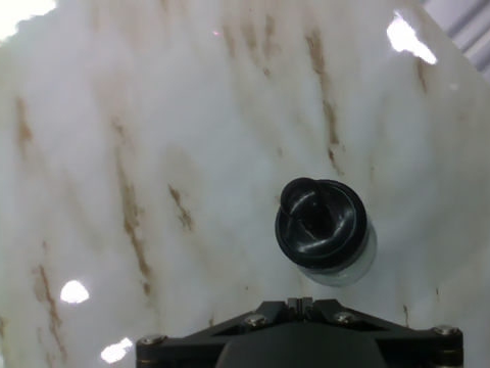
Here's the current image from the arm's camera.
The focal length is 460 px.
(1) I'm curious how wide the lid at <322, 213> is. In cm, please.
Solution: The lid at <322, 213>: about 6.1 cm.
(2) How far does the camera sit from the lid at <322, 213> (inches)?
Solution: Roughly 11.2 in.
